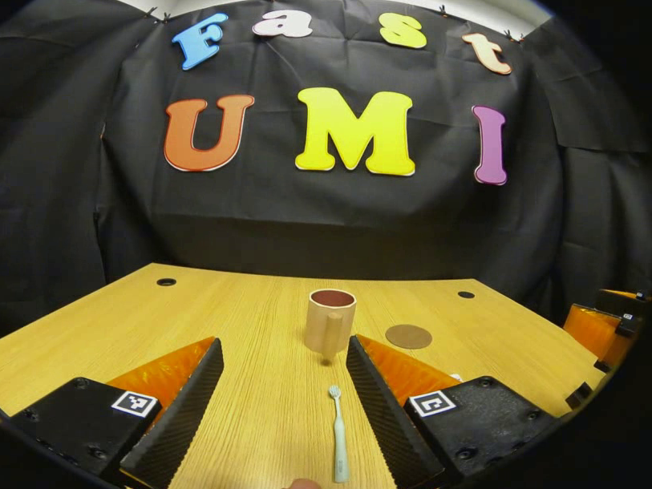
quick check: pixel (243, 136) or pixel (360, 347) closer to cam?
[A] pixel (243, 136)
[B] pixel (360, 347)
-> [B]
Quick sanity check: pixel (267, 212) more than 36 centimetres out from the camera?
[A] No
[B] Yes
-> [B]
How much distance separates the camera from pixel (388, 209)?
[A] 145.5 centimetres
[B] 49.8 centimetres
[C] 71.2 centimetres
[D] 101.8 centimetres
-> [C]
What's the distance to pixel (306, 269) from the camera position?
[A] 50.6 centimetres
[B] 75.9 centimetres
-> [B]
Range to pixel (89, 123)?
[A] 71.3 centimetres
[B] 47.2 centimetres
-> [B]
